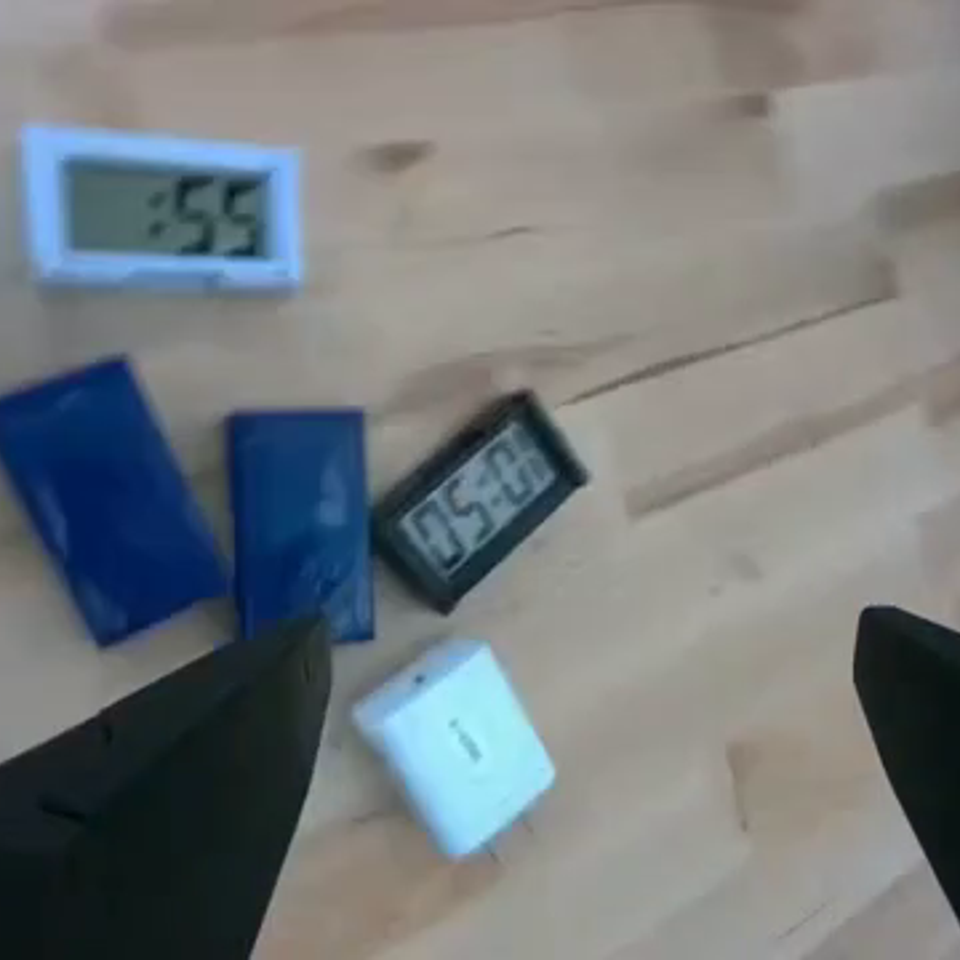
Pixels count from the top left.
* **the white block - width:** 0.04 m
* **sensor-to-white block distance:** 0.22 m
